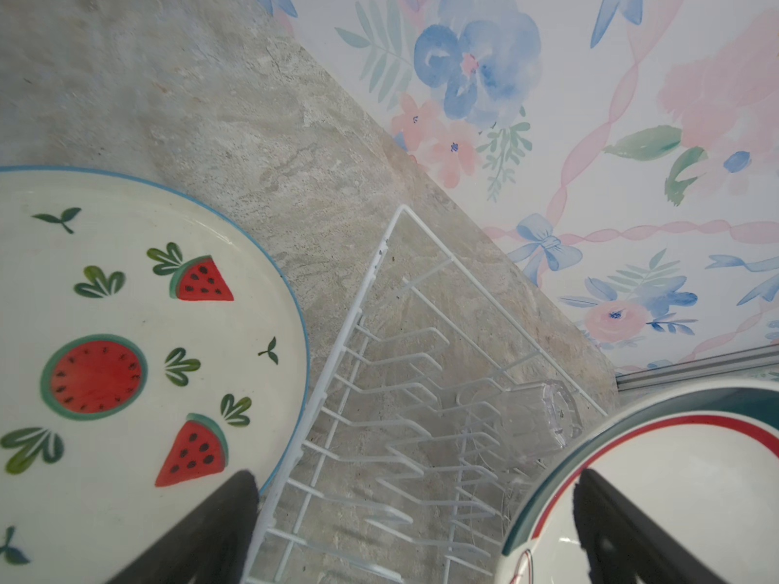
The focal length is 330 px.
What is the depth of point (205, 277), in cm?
22.2
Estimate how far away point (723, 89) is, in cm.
38.5
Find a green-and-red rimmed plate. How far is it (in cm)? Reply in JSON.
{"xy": [689, 496], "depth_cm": 17.9}
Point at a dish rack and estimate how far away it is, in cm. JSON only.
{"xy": [397, 283], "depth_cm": 39.0}
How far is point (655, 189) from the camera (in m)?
0.49
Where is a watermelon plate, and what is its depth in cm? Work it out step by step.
Location: (107, 354)
Edges: (82, 338), (104, 417)
Apparent span = √((104 − 82)² + (417 − 338)²) = 82 px
True span ≈ 4.1 cm
Depth = focal length × true span ÷ apparent span = 330 × 4.1 ÷ 82 = 16.5 cm
